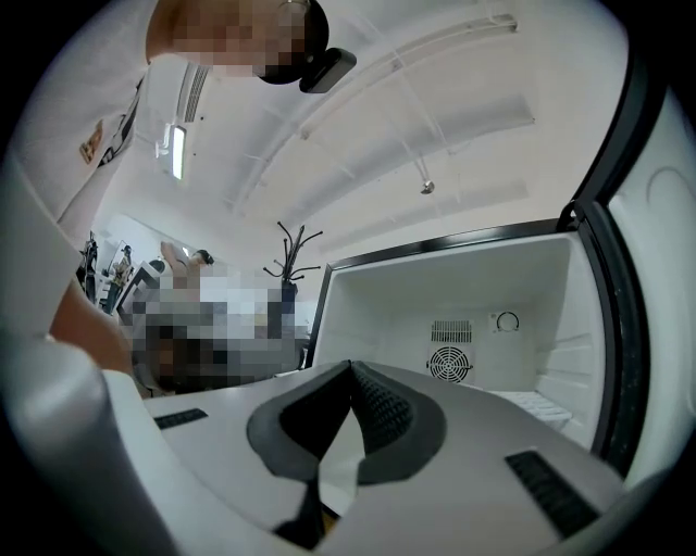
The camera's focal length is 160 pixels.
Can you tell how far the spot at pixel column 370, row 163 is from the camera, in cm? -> 225.4 cm
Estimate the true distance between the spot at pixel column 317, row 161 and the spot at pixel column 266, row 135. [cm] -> 89.7 cm
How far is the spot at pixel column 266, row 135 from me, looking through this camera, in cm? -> 185.9 cm
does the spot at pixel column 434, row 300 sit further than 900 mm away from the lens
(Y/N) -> N
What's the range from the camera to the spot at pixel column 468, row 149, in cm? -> 167.2 cm
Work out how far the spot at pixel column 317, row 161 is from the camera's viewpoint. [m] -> 2.280 m
